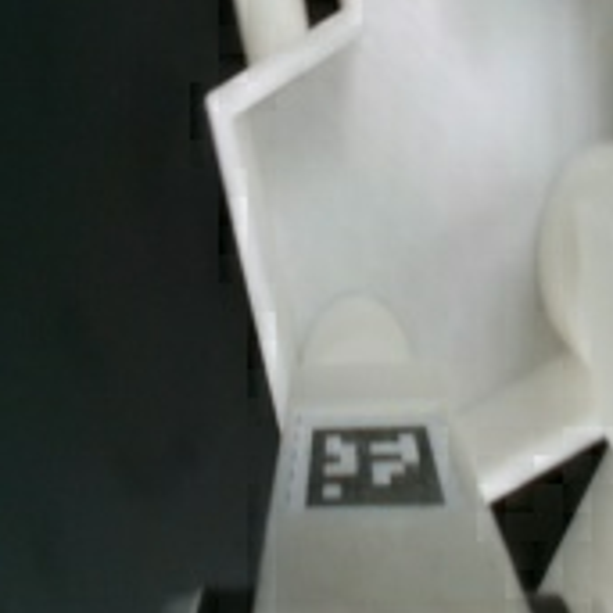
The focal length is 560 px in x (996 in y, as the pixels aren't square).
The z-distance from the camera to point column 568, row 396 is 13.6 centimetres.
Along the camera's viewing axis, point column 586, row 503 is 15.7 centimetres out.
Point column 245, row 198 sits 12.7 centimetres from the camera.
For point column 145, row 353 versus point column 553, row 446, closer to the camera is point column 553, row 446.
Point column 431, row 123 sits 14.6 centimetres from the camera.
Relative to the camera, point column 388, row 191 sits at a depth of 14.9 centimetres.
